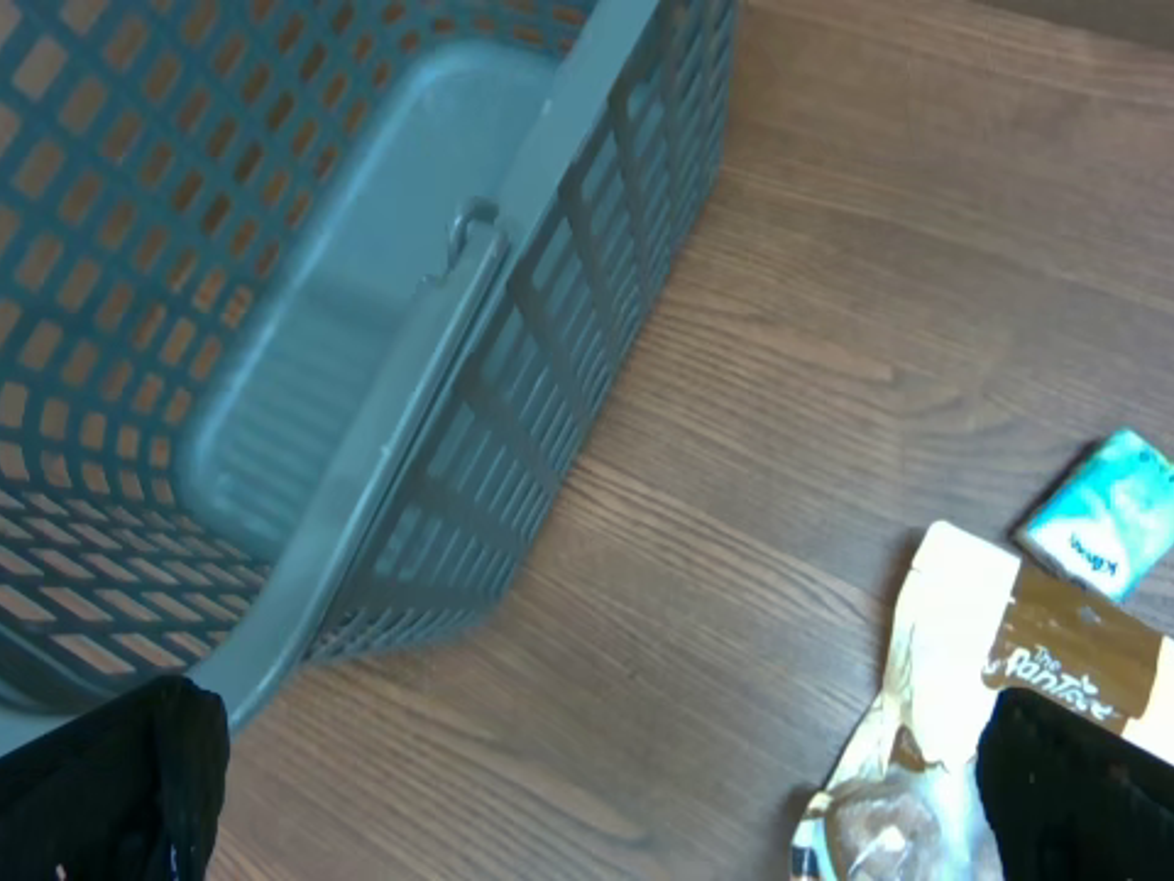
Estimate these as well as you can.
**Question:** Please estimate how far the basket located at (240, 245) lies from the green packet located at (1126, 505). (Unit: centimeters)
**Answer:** Approximately 49.5 centimeters

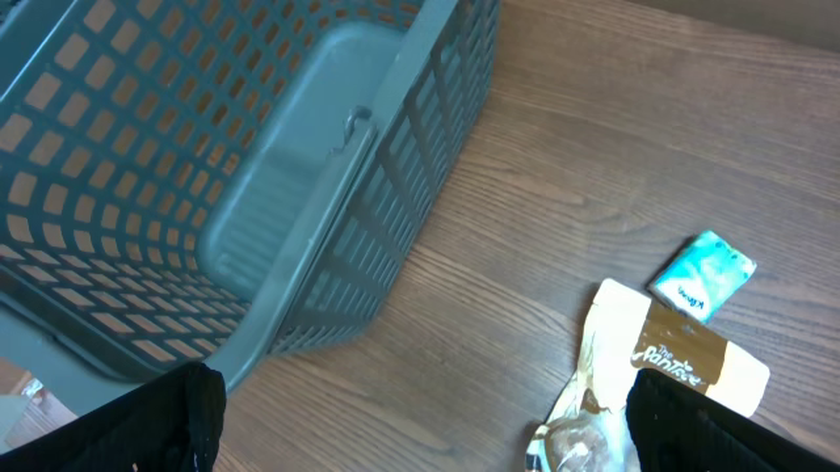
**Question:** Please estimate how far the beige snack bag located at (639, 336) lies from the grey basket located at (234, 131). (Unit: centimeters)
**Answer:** Approximately 45.6 centimeters

